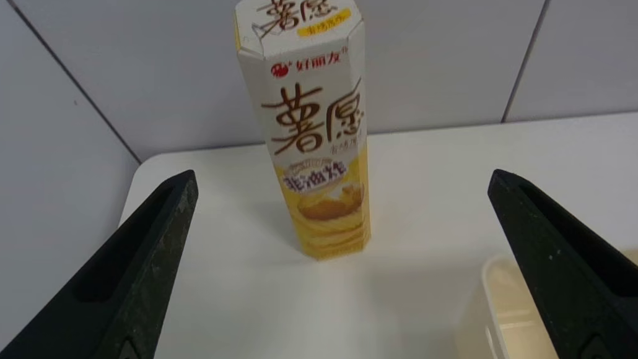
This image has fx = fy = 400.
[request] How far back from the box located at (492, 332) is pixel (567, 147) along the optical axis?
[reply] 131 mm
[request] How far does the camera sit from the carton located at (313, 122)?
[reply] 212 mm
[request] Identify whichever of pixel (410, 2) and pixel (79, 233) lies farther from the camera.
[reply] pixel (79, 233)
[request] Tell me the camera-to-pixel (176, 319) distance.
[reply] 339 mm
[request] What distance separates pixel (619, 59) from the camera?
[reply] 341 mm
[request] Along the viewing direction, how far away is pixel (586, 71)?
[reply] 352 mm
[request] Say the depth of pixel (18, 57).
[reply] 309 mm
